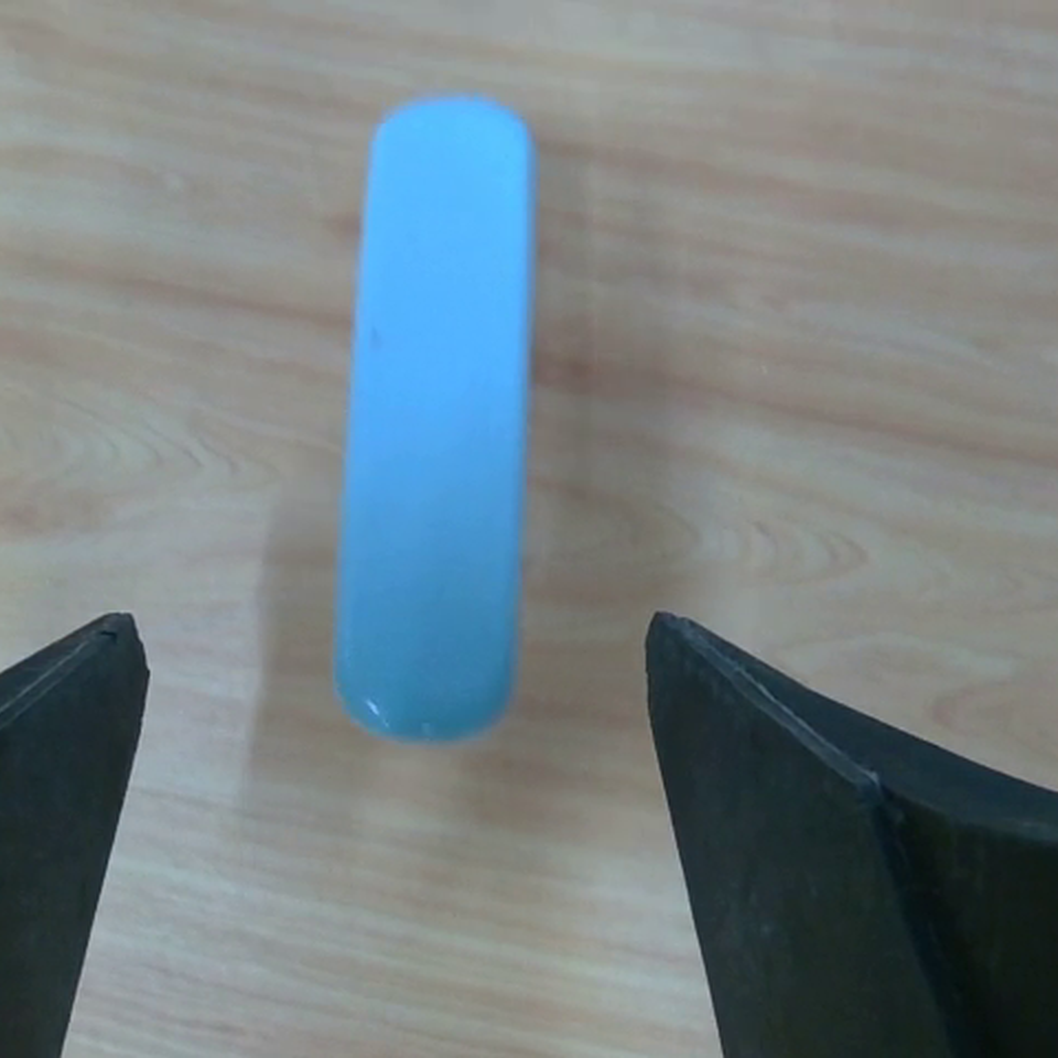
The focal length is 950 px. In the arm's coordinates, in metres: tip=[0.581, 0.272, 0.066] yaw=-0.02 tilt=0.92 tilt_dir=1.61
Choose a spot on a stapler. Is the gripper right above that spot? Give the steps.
Stapler: at (435, 419)
Spot straight below the gripper: (355, 637)
Error right in the picture ~ 0.013 m
Error up in the picture ~ 0.034 m
Picture right, in the arm's axes = (cos(yaw), sin(yaw)) = (cos(-0.02), sin(-0.02)) = (1.000, -0.020)
Picture up, in the arm's axes = (-sin(yaw), cos(yaw)) = (0.020, 1.000)
Move = error right * picture right + error up * picture up = 0.013 * (1.000, -0.020) + 0.034 * (0.020, 1.000) = (0.014, 0.034) m
Target = tip + move = (0.581, 0.272) + (0.014, 0.034) = (0.595, 0.306) m
Length of the move = sqrt(0.014**2 + 0.034**2) = 0.037 m
Lined up (within 0.02 m)? 0.037 >= 0.02, so no
